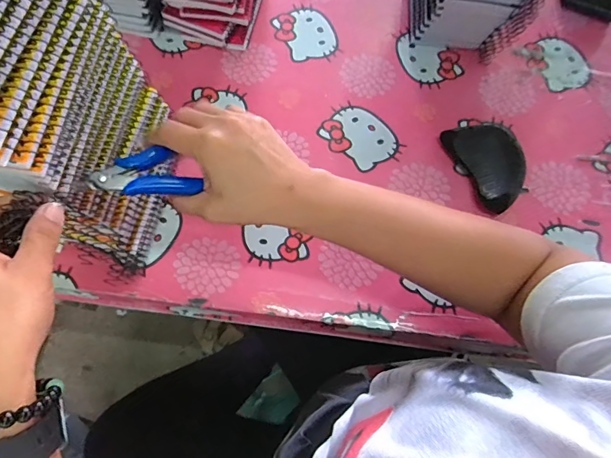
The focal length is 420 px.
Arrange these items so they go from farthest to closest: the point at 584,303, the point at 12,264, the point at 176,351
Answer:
the point at 176,351 → the point at 584,303 → the point at 12,264

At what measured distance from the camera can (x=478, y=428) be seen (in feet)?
0.762

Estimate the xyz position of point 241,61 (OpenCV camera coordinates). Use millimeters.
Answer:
(-78, -207, 512)

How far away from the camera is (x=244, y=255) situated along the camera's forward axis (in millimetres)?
439

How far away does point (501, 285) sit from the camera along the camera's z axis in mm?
315

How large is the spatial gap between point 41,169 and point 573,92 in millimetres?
577

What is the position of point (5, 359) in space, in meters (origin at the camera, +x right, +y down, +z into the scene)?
(-0.146, 0.063, 0.198)

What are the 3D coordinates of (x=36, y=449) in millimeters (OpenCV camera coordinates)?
(-137, 112, 209)

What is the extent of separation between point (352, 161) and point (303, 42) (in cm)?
17.4

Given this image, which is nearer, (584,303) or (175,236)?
(584,303)

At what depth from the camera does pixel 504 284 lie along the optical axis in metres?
0.315

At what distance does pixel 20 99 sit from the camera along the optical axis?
0.220m

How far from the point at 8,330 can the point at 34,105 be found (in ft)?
0.409

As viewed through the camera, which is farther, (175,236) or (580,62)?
(580,62)

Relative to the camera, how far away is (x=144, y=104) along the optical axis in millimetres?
357

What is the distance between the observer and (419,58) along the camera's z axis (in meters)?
0.528

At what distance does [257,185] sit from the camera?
0.287 meters

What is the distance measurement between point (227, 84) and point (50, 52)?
0.917 feet

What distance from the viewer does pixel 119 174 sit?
286 mm

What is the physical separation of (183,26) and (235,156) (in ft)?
1.033

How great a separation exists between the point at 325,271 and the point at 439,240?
15.6 cm

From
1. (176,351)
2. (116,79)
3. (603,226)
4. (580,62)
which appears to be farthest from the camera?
(176,351)
